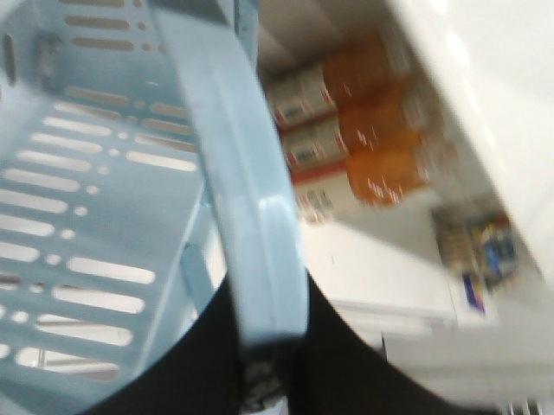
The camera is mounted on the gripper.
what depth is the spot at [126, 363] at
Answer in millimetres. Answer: about 229 mm
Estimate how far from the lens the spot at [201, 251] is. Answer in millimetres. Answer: about 283 mm
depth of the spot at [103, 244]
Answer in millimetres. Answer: about 265 mm
